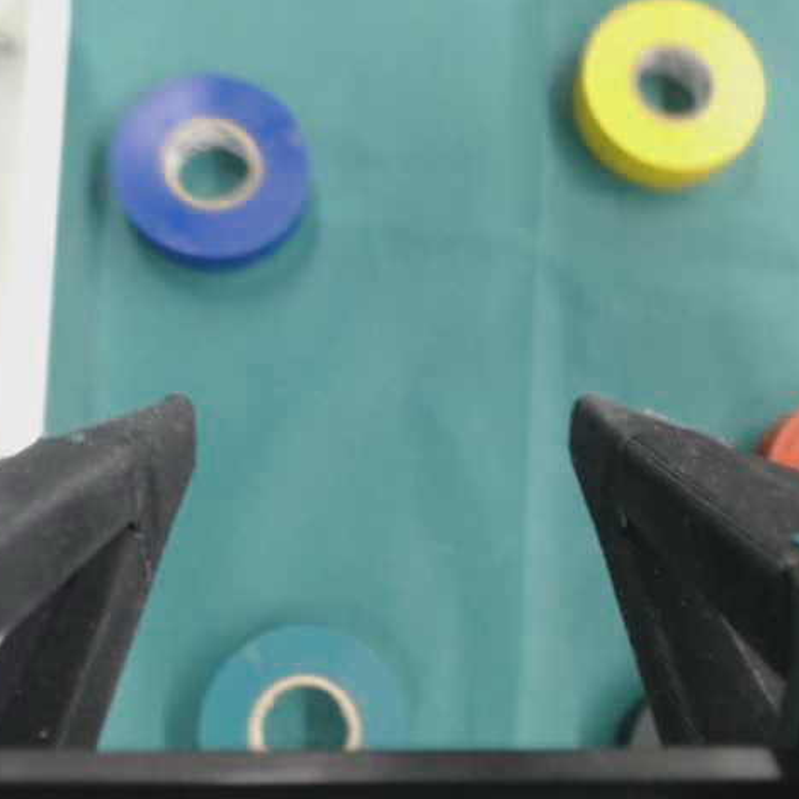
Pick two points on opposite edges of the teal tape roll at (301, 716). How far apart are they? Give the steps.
Actual size ~ 6.5 cm
Edge pixels: (208, 687), (398, 687)
Apparent size = 398 - 208 = 190 px
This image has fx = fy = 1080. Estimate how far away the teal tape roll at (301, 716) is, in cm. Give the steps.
Distance from the camera = focal length * actual size / apparent size = 1080 * 6.5 / 190 = 36.9 cm
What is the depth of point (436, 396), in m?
0.42
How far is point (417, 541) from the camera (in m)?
0.40
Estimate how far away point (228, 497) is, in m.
0.40
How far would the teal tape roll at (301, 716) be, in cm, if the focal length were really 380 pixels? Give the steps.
Distance from the camera = focal length * actual size / apparent size = 380 * 6.5 / 190 = 13.0 cm
